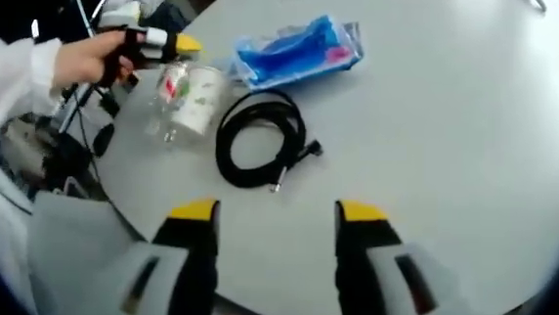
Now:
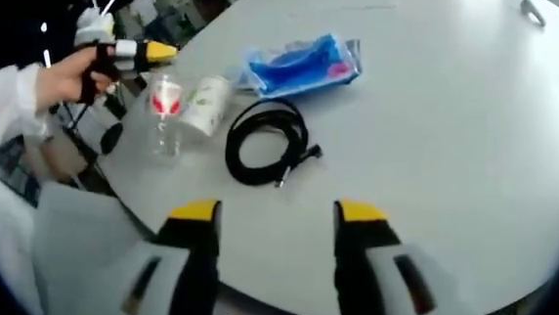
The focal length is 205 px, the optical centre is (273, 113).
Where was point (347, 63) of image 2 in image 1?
[346, 46]
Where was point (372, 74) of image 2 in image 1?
[373, 58]
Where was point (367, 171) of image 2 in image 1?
[375, 169]
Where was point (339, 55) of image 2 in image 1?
[337, 38]
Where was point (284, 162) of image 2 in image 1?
[280, 162]
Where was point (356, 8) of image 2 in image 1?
out of view
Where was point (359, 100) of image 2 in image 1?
[361, 87]
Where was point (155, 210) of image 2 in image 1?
[150, 215]
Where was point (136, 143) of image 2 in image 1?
[127, 144]
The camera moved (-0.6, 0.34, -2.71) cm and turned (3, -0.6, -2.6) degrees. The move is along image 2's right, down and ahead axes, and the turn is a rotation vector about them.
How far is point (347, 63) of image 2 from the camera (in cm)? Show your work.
Match in image 1: (346, 46)
Lens distortion: too large to triangulate
Depth by eye: about 25.1 cm
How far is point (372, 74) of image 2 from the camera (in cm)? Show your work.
Match in image 1: (373, 58)
Lens distortion: too large to triangulate
Depth by eye: about 25.9 cm
